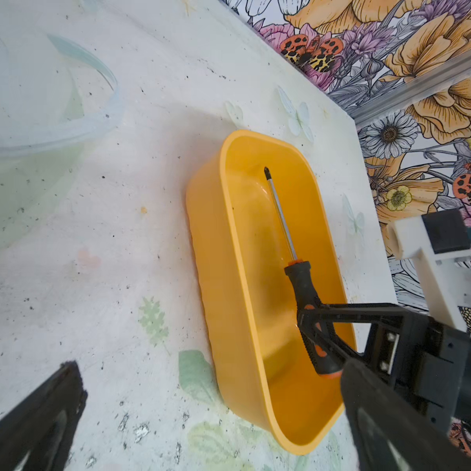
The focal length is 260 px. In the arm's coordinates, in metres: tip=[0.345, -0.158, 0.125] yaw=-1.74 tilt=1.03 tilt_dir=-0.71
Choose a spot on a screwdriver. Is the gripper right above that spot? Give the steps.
Screwdriver: pixel (325, 365)
Where the gripper would land: (95, 358)
Gap right in the image ≈ 0.173 m
Gap up in the image ≈ -0.010 m
Image right, in the arm's axes = (cos(yaw), sin(yaw)) = (cos(-1.74), sin(-1.74)) = (-0.168, -0.986)
Image up, in the arm's axes = (-sin(yaw), cos(yaw)) = (0.986, -0.168)
Move = gap right × image right + gap up × image up = 0.173 × (-0.168, -0.986) + (-0.010) × (0.986, -0.168) = (-0.039, -0.169) m
Goal = tip + move = (0.345, -0.158) + (-0.039, -0.169) = (0.306, -0.327) m
Distance to move = √((-0.039)² + (-0.169)²) = 0.173 m
Lined up (within 0.02 m)? 0.173 ≥ 0.02, so no
